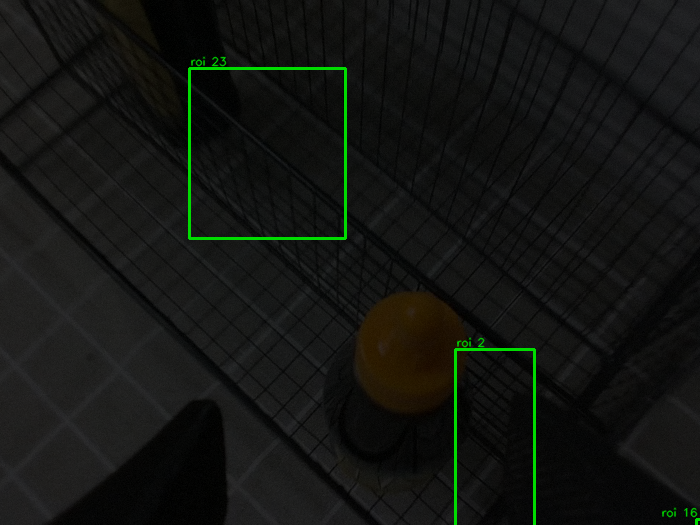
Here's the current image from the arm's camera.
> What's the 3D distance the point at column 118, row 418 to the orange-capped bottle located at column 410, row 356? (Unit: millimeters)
approx. 244 mm
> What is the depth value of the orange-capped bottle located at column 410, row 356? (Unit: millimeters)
approx. 180 mm
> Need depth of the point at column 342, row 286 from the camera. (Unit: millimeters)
approx. 393 mm
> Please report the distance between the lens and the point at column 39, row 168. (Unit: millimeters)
approx. 432 mm
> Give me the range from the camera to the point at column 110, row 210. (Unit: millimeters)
approx. 418 mm
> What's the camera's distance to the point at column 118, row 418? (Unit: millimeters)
approx. 366 mm
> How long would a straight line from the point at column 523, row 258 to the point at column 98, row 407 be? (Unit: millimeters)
approx. 263 mm
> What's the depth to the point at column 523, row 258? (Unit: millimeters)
approx. 403 mm
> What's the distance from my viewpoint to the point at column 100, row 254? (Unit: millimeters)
approx. 395 mm
